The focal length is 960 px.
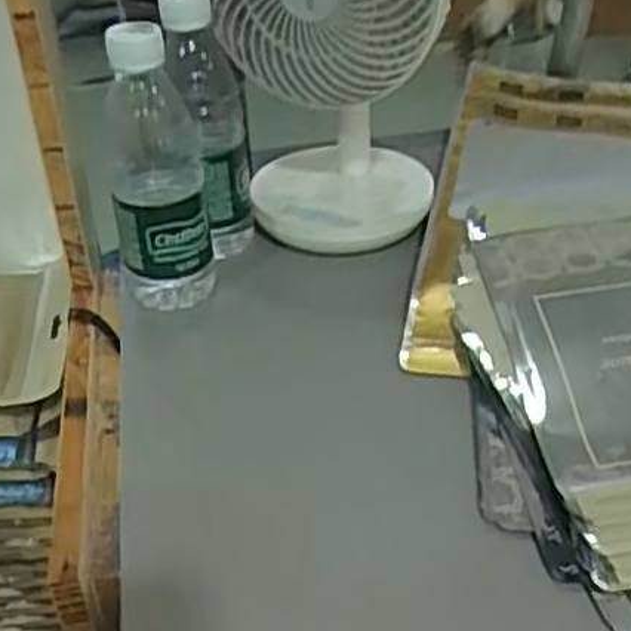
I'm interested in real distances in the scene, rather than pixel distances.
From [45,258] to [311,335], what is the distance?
0.21 m

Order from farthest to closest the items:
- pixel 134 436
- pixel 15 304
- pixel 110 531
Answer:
pixel 15 304, pixel 134 436, pixel 110 531

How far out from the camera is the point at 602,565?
437 millimetres

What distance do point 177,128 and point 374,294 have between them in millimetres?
167

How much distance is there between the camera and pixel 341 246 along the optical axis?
0.69 meters

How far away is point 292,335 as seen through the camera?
64.5cm

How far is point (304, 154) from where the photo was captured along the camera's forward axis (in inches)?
30.65

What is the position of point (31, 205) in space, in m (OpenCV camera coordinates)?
(-0.191, -0.073, 0.662)

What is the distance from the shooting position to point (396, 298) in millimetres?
641

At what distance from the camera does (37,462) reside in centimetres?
59.3

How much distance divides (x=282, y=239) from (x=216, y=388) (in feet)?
0.45

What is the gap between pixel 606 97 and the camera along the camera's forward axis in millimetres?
856

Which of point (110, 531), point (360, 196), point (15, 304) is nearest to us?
point (110, 531)

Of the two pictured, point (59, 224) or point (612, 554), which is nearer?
point (612, 554)

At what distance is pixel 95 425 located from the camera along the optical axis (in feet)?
1.88

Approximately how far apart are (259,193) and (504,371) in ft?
0.82

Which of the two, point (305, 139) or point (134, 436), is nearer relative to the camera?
point (134, 436)

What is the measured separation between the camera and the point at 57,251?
2.272ft

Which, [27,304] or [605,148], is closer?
[27,304]

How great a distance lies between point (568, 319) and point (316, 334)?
163 mm

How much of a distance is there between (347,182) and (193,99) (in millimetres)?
136

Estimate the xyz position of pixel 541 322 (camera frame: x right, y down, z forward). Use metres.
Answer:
(0.134, 0.004, 0.574)

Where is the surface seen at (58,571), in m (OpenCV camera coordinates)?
(-0.125, 0.124, 0.462)
